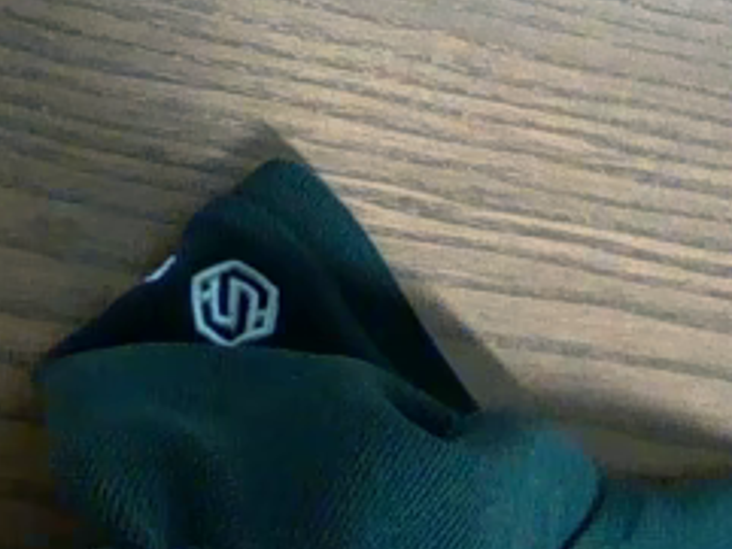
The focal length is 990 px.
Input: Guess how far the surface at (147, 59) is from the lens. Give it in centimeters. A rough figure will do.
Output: Looks like 20 cm.
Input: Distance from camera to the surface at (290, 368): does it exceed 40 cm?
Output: No
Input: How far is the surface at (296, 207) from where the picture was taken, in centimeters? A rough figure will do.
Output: It's about 20 cm away.
